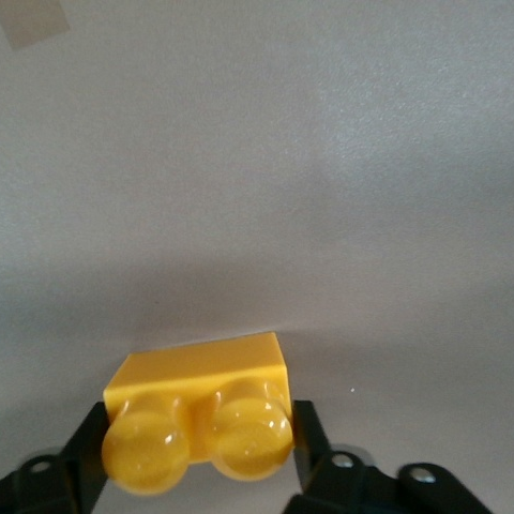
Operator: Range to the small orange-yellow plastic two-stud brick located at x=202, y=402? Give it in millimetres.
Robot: The depth is 137 millimetres.
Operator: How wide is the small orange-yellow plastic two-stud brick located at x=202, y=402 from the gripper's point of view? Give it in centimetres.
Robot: 5.8 centimetres
